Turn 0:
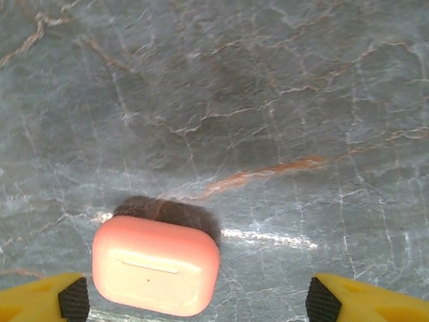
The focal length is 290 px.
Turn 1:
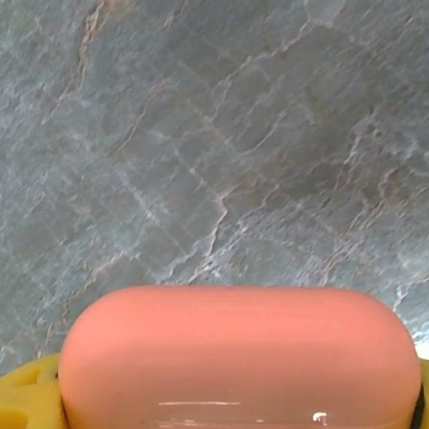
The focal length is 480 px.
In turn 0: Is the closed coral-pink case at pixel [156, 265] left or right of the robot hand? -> left
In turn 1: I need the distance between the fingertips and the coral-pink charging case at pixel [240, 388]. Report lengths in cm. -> 2.6 centimetres
